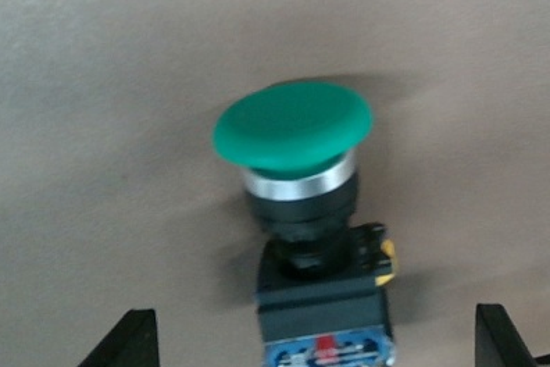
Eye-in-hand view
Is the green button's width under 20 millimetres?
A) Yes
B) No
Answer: B
